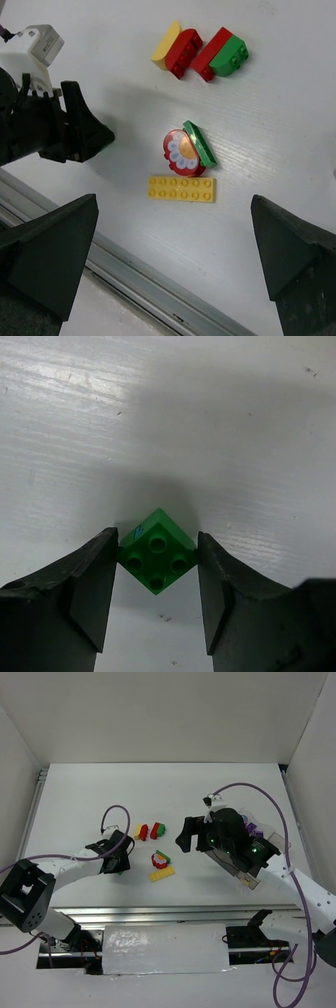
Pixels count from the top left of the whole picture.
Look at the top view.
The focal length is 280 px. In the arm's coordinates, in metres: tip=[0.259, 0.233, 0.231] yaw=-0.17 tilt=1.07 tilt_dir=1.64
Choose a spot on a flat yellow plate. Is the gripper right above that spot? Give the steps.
Flat yellow plate: at (183, 189)
Where the gripper would land: (249, 204)
Error right in the picture ≈ -0.085 m
Error up in the picture ≈ 0.020 m
Picture right, in the arm's axes = (cos(yaw), sin(yaw)) = (cos(-0.17), sin(-0.17)) = (0.986, -0.169)
Picture up, in the arm's axes = (-sin(yaw), cos(yaw)) = (0.169, 0.986)
Move = error right × picture right + error up × picture up = -0.085 × (0.986, -0.169) + 0.020 × (0.169, 0.986) = (-0.080, 0.034) m
New position = tip + move = (0.259, 0.233) + (-0.080, 0.034) = (0.179, 0.267) m
Length of the move = √((-0.080)² + 0.034²) = 0.087 m
Lined up (within 0.02 m)? 0.087 ≥ 0.02, so no
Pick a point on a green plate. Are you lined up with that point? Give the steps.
Green plate: at (200, 143)
Where the gripper would land: (249, 204)
Error right in the picture ≈ -0.051 m
Error up in the picture ≈ 0.074 m
Picture right, in the arm's axes = (cos(yaw), sin(yaw)) = (cos(-0.17), sin(-0.17)) = (0.986, -0.169)
Picture up, in the arm's axes = (-sin(yaw), cos(yaw)) = (0.169, 0.986)
Move = error right × picture right + error up × picture up = -0.051 × (0.986, -0.169) + 0.074 × (0.169, 0.986) = (-0.038, 0.082) m
New position = tip + move = (0.259, 0.233) + (-0.038, 0.082) = (0.221, 0.315) m
Length of the move = √((-0.038)² + 0.082²) = 0.090 m
Lined up (within 0.02 m)? 0.090 ≥ 0.02, so no
